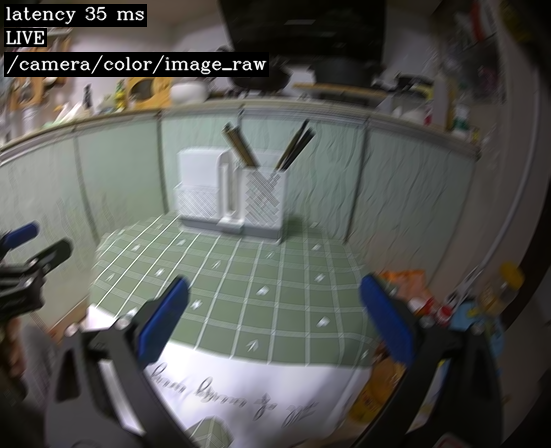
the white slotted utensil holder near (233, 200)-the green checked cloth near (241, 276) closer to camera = The green checked cloth.
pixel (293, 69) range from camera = 103.6 centimeters.
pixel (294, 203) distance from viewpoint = 78.1 centimeters.
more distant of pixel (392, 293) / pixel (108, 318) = Pixel (392, 293).
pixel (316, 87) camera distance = 72.7 centimeters.
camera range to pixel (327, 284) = 35.6 centimeters.
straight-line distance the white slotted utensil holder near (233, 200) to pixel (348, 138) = 43.7 centimeters.
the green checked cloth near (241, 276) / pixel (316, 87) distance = 77.1 centimeters.
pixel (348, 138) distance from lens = 62.0 centimeters.
